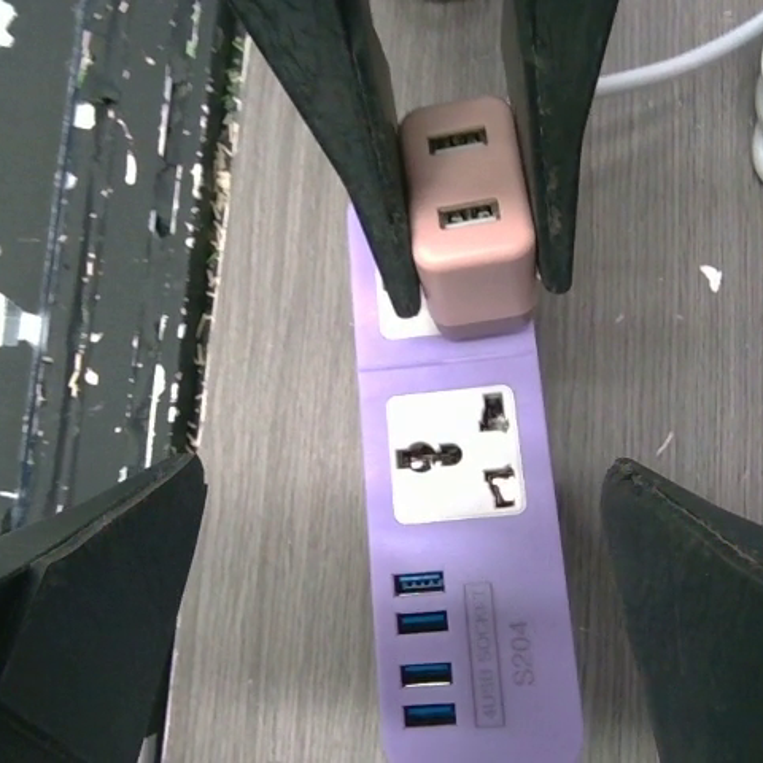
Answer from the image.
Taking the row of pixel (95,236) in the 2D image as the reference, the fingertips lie below it.
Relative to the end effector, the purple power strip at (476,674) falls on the right.
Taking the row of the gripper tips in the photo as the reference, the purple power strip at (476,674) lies below it.
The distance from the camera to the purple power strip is 6.5 inches.
